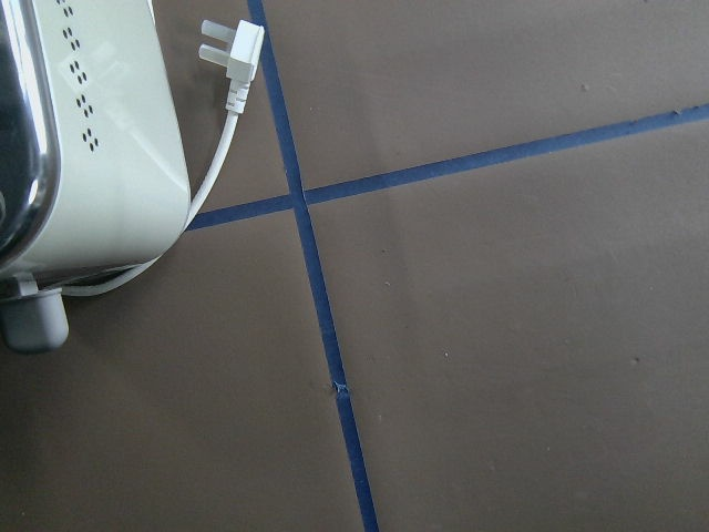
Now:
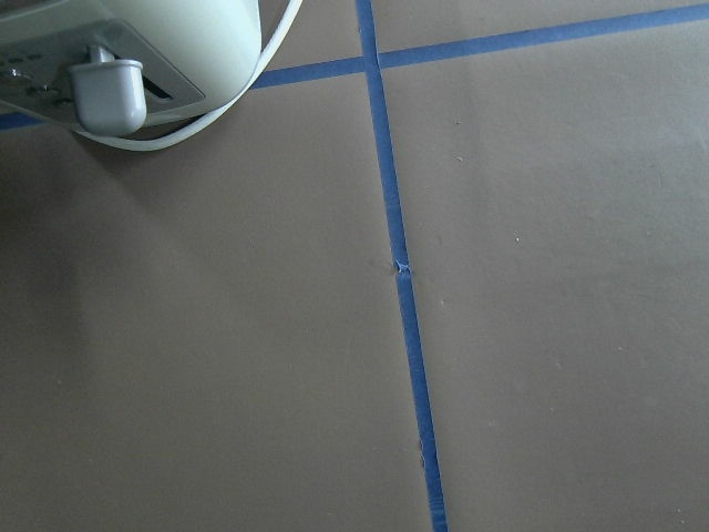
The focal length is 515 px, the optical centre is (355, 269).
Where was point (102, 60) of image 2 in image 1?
[22, 294]
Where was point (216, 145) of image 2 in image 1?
[157, 285]
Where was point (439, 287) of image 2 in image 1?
[376, 404]
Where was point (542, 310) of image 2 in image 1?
[473, 419]
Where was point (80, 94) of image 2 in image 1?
[5, 324]
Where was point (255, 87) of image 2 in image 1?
[190, 228]
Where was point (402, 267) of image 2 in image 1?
[340, 387]
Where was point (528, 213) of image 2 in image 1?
[455, 329]
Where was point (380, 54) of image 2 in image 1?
[306, 192]
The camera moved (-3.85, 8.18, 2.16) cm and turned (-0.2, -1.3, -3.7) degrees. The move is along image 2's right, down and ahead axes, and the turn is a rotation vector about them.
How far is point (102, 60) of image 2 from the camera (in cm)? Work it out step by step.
Same point in image 1: (22, 294)
Lens distortion: small
Without the rotation = (22, 294) rotated by (0.2, 1.3, 3.7) degrees = (38, 271)
Disparity in y = 271 - 60 = 211 px
Pixels from centre = 271 - 269 = 2 px
Depth = (focal length × move down - pixels from centre × move ahead) / disparity = (515 × 8.18 - 2 × 2.16) / 211 = (4212.7 - 4.32) / 211 = 4208.38 / 211 = 19.9 cm
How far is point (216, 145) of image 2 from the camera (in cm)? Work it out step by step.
Same point in image 1: (157, 285)
Lens distortion: small
Without the rotation = (157, 285) rotated by (0.2, 1.3, 3.7) degrees = (170, 271)
Disparity in y = 271 - 145 = 126 px
Pixels from centre = 271 - 269 = 2 px
Depth = (focal length × move down - pixels from centre × move ahead) / disparity = (515 × 8.18 - 2 × 2.16) / 126 = (4212.7 - 4.32) / 126 = 4208.38 / 126 = 33.4 cm
